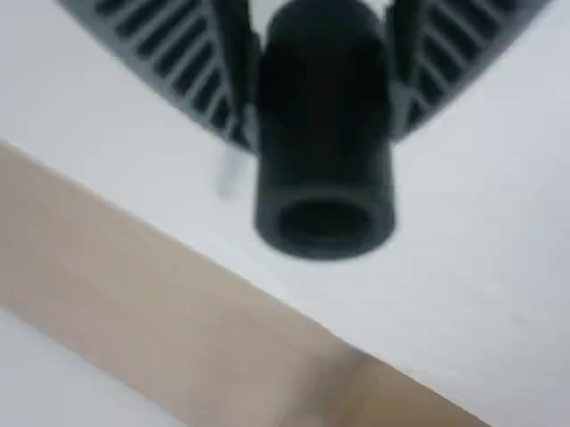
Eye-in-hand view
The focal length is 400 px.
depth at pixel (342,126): 7.7 centimetres
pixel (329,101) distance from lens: 7.8 centimetres
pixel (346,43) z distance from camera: 8.3 centimetres
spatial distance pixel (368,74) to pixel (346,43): 0.8 centimetres
